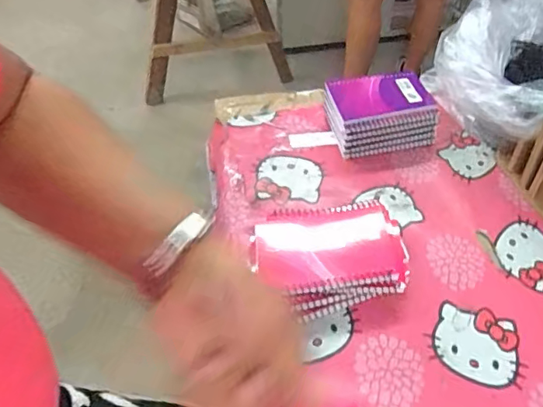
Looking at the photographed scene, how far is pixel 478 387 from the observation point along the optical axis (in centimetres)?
45.5

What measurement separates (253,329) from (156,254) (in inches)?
3.12

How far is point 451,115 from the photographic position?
667 mm

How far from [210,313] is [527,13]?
602 mm

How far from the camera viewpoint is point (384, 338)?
48.9cm

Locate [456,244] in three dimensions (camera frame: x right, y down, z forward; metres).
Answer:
(0.209, 0.045, 0.541)

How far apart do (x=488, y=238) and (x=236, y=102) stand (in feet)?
1.27

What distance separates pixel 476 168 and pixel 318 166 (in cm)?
20.6

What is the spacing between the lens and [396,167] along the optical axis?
24.41 inches

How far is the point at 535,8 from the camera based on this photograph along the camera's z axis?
0.62 m

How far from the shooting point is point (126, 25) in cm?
226.4

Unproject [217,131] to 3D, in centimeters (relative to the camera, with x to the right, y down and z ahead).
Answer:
(-6.6, -9.9, 67.1)

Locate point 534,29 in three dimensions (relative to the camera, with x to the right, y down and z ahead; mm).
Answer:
(380, -250, 626)

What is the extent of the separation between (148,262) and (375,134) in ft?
1.17

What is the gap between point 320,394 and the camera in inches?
17.98

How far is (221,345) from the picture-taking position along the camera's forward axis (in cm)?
33.4

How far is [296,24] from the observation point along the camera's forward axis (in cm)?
193.4
